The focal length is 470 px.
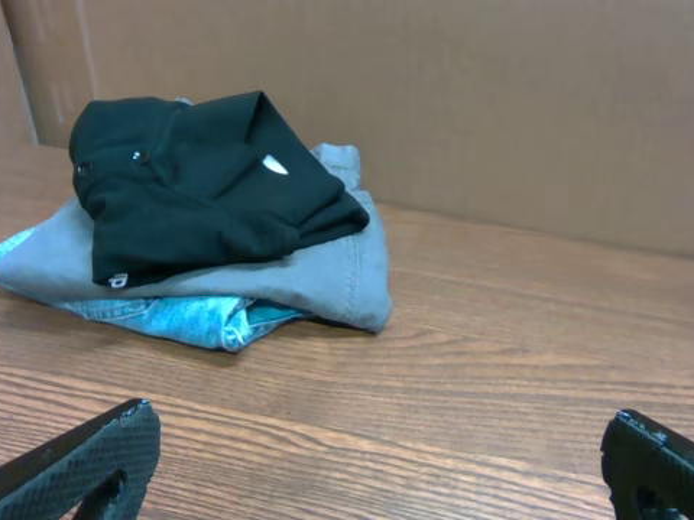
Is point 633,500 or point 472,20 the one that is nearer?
point 633,500

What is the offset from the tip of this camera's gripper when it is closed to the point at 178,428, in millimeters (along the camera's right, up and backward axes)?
(-108, -68, -198)

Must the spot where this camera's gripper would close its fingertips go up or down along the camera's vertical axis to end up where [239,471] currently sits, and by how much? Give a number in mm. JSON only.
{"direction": "down", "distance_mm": 86}

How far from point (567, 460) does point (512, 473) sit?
42 millimetres

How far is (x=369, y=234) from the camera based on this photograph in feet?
1.365

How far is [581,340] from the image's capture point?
1.325 ft

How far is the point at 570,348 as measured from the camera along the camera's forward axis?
0.392 m

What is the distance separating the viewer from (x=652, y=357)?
0.392 metres

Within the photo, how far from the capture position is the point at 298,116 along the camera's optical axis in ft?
1.903

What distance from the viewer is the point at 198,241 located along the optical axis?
1.078 feet

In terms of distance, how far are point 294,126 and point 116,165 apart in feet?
0.910

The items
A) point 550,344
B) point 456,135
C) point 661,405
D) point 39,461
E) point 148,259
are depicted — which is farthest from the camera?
point 456,135

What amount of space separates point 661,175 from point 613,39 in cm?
17.4

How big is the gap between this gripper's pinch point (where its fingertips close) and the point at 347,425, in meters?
0.221

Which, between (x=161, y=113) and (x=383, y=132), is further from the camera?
(x=383, y=132)

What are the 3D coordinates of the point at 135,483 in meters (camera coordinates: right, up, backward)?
(-0.040, -0.042, -0.091)

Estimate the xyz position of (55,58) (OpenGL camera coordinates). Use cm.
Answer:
(-36.2, 25.2, -61.2)

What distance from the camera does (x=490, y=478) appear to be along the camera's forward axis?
277 mm

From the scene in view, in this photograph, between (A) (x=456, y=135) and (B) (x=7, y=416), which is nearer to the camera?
(B) (x=7, y=416)

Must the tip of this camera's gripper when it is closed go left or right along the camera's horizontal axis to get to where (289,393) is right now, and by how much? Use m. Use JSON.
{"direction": "left", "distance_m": 0.045}

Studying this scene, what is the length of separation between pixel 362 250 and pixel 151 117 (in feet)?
0.669

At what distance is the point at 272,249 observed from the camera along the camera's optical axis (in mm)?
342

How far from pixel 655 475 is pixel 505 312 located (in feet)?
1.216

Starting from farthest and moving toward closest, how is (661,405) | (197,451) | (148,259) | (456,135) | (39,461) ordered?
(456,135)
(661,405)
(148,259)
(197,451)
(39,461)

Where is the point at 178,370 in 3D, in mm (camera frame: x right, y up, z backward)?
(-116, -77, -334)

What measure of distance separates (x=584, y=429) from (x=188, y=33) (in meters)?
0.568

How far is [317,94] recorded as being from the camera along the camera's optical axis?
560 mm
